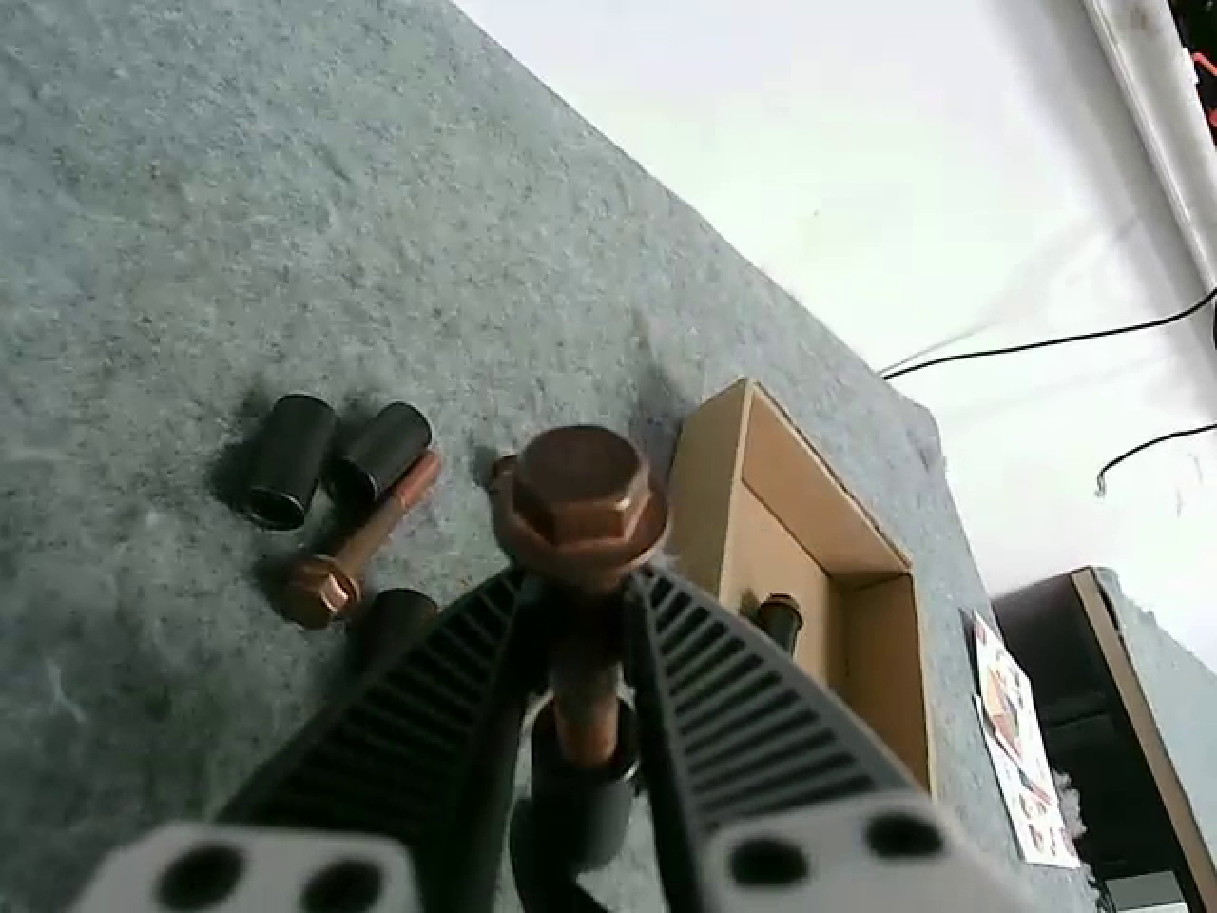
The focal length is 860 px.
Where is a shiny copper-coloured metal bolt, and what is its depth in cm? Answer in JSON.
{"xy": [324, 588], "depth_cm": 20.6}
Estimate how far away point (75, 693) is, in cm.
16.9
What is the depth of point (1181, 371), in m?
0.745
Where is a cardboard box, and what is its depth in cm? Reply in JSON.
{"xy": [767, 522], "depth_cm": 43.2}
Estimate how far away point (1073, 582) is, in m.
1.099
